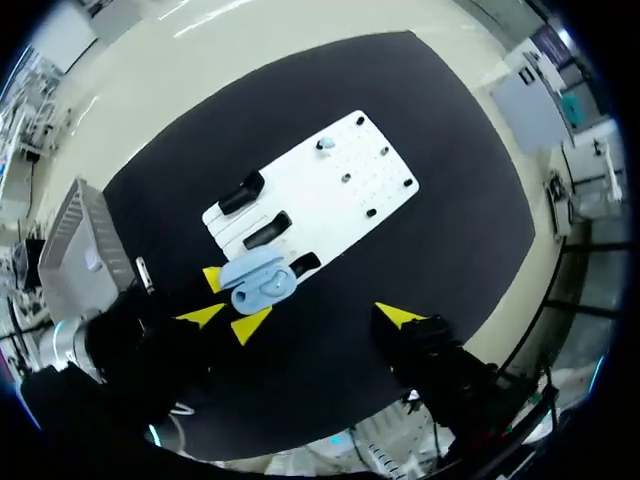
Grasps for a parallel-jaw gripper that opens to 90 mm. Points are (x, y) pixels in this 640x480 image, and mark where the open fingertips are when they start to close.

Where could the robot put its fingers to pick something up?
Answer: [[301, 150], [346, 148]]

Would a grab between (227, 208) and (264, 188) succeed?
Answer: No

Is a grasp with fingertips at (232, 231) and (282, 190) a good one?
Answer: No

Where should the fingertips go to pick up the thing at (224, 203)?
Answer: [[235, 184], [255, 211]]

